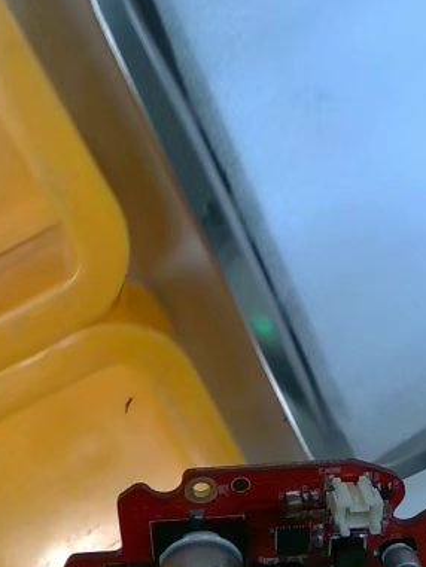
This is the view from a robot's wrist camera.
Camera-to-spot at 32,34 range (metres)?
0.206
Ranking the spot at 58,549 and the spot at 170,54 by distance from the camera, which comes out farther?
spot at 58,549
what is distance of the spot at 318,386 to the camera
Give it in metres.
0.265
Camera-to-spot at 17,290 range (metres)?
0.178
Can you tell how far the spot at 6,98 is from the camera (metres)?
0.148
